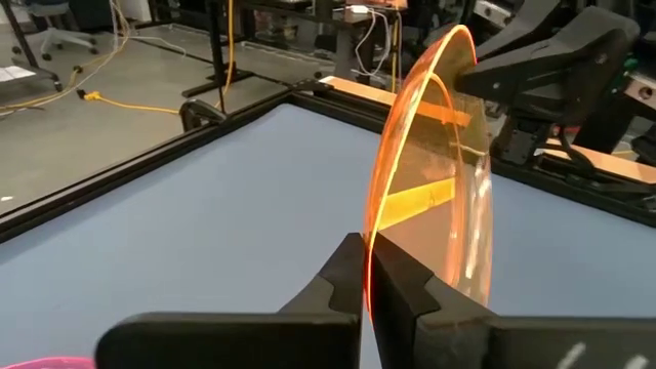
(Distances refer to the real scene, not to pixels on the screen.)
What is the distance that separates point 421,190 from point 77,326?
26.4cm

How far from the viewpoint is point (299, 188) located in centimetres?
39.4

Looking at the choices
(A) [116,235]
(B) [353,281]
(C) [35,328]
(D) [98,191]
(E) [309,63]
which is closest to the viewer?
(B) [353,281]

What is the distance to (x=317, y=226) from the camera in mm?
343

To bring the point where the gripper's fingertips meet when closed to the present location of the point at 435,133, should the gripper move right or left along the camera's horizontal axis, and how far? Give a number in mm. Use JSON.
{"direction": "right", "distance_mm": 37}

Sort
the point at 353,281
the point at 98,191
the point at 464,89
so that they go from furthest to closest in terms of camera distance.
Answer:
1. the point at 98,191
2. the point at 464,89
3. the point at 353,281

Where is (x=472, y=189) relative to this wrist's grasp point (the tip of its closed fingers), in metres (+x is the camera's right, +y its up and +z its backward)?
(0.062, 0.019, -0.059)

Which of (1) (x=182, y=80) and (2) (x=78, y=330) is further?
(1) (x=182, y=80)

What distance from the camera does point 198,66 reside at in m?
3.19

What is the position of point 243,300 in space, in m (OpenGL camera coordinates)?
(-0.071, -0.091, -0.267)

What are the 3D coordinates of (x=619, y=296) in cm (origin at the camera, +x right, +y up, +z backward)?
(25.8, -9.7, -29.4)

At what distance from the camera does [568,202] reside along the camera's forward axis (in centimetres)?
40.4

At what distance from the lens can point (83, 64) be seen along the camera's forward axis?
2976 millimetres

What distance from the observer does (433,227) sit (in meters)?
0.15

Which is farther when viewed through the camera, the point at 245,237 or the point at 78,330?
the point at 245,237

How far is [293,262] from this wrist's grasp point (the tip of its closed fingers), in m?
0.20

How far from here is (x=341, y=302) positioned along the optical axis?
0.06 m

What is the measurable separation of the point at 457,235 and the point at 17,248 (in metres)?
0.36

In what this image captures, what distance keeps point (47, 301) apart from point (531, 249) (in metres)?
0.43

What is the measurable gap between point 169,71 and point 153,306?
328.4 centimetres

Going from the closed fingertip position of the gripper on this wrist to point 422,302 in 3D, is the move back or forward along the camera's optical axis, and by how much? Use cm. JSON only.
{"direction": "back", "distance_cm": 4.8}

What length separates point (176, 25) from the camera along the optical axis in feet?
13.57

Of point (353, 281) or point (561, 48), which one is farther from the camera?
point (561, 48)

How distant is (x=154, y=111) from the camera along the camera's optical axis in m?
2.34

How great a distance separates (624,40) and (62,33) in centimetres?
436.7

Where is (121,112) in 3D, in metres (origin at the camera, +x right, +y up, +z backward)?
(-1.460, 0.530, -2.292)

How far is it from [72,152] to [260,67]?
75.10 inches
